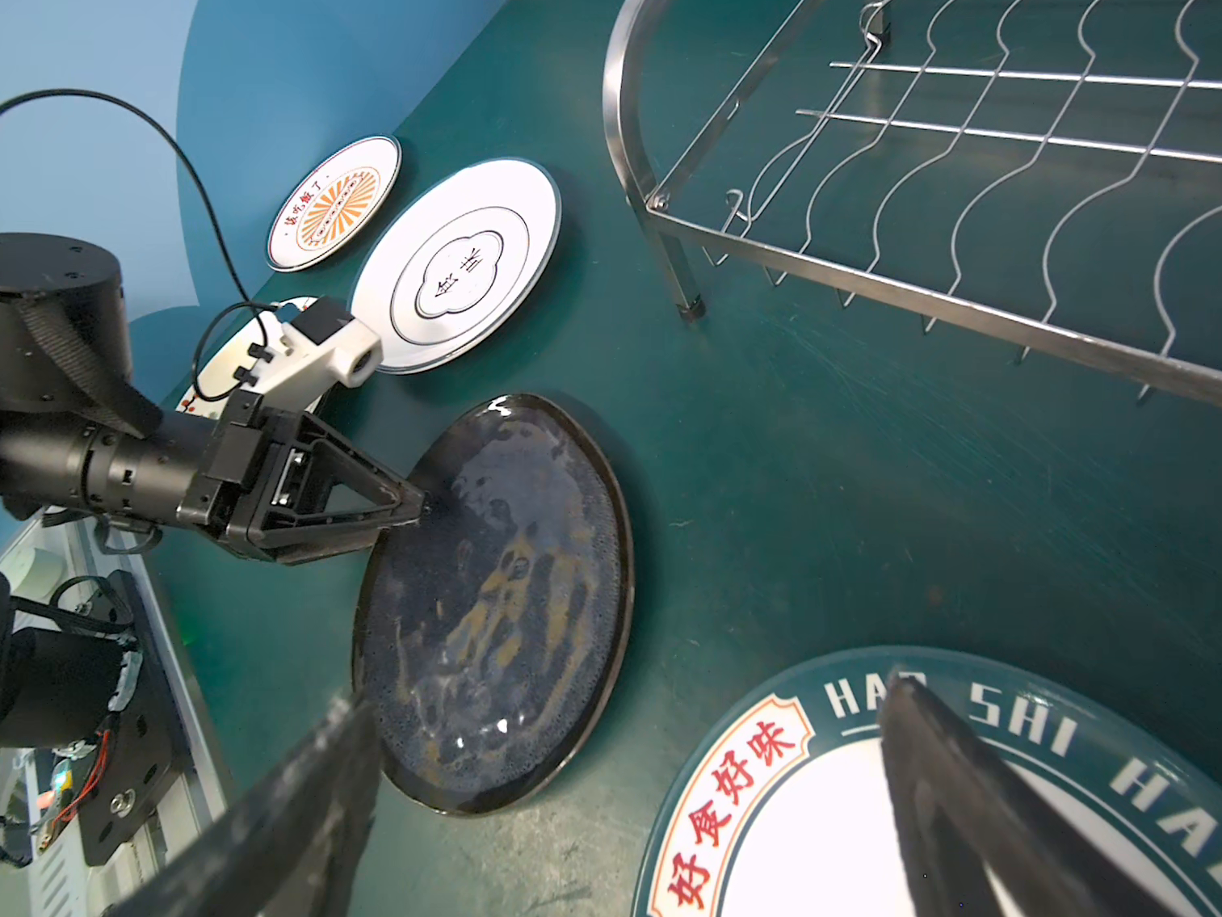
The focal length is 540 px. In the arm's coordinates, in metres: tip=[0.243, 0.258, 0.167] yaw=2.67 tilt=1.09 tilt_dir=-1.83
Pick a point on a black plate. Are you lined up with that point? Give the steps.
Black plate: at (494, 599)
Spot straight below the gripper: (758, 765)
Gap right in the picture ≈ -0.130 m
Gap up in the picture ≈ 0.073 m
Picture right, in the arm's axes = (cos(yaw), sin(yaw)) = (cos(2.67), sin(2.67)) = (-0.891, 0.454)
Picture up, in the arm's axes = (-sin(yaw), cos(yaw)) = (-0.454, -0.891)
Move = gap right × picture right + gap up × picture up = -0.130 × (-0.891, 0.454) + 0.073 × (-0.454, -0.891) = (0.083, -0.124) m
Goal = tip + move = (0.243, 0.258) + (0.083, -0.124) = (0.326, 0.134) m
Length of the move = √(0.083² + (-0.124)²) = 0.149 m
Lined up (within 0.02 m)? 0.149 ≥ 0.02, so no
